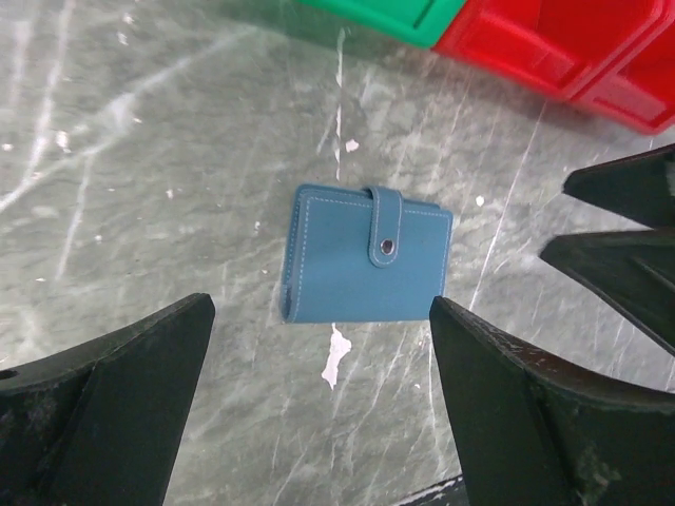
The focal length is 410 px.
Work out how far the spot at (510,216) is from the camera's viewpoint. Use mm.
317 millimeters

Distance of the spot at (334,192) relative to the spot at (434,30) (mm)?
99 millimeters

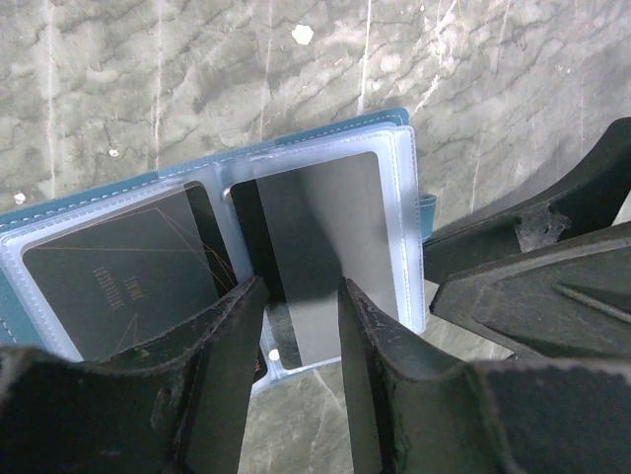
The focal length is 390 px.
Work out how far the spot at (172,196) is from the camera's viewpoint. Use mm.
122 millimeters

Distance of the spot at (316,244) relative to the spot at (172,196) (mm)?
54 millimeters

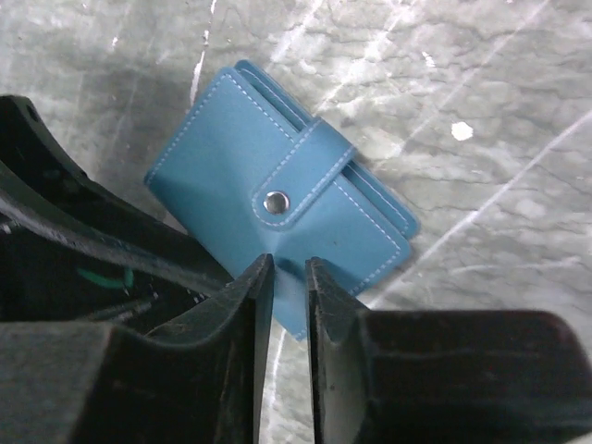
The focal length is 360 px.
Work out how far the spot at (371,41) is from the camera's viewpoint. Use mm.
142 millimeters

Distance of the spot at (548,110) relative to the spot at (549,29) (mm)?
27 millimeters

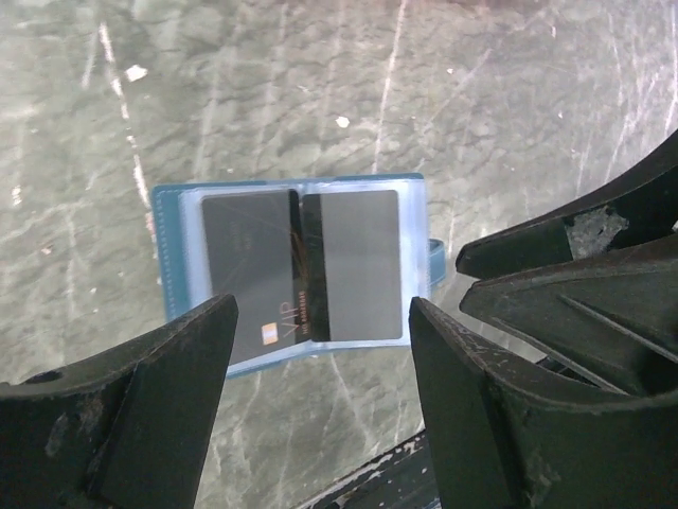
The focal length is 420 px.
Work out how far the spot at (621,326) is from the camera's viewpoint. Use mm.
148 millimeters

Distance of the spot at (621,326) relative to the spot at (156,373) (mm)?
153 millimeters

